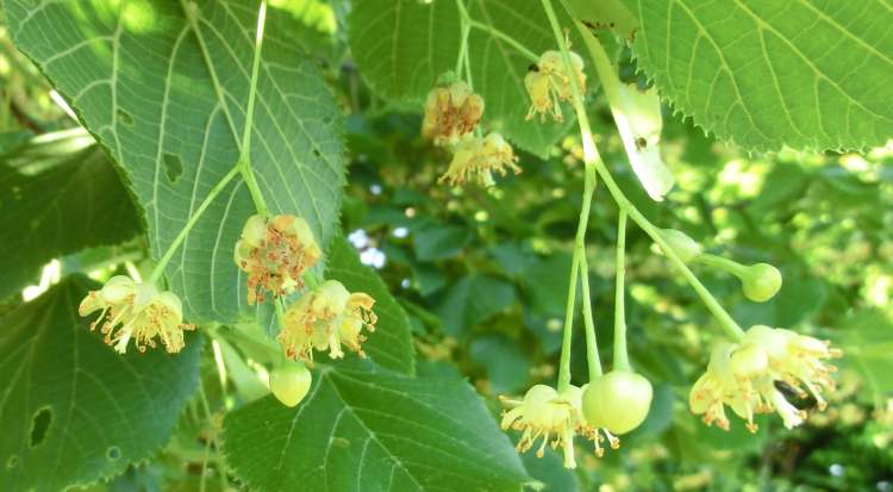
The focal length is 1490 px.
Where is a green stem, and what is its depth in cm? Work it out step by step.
Position in the image: (619, 298)
Edges: (620, 210), (620, 368)
Size in the image = 368 - 210 = 158 px
True size ~ 1.6 cm
Depth = focal length * true size / size in the image = 1490 * 1.6 / 158 = 15.1 cm
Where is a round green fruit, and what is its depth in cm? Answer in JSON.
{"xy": [617, 400], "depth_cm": 14.5}
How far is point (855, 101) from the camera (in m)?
0.165
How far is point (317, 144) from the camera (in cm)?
19.2
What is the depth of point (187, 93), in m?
0.182
